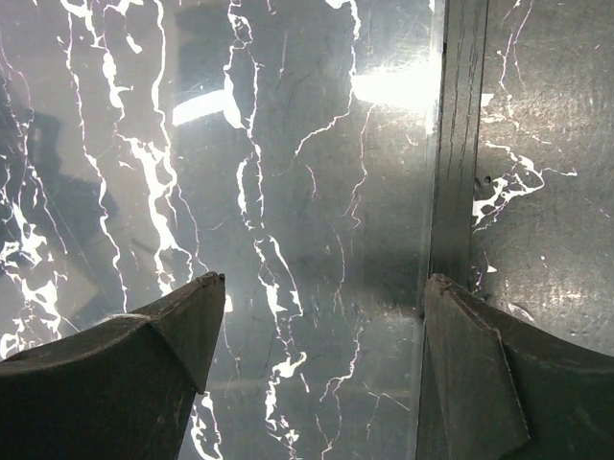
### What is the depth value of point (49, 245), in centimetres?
Close to 26.5 centimetres.

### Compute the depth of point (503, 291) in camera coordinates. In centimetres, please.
I'd estimate 18.0 centimetres.

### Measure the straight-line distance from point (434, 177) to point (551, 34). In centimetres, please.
Looks like 7.3 centimetres.

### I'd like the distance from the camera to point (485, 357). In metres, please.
0.084 metres, roughly.

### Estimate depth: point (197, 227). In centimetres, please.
I'd say 22.9 centimetres.

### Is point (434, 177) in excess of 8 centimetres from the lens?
yes

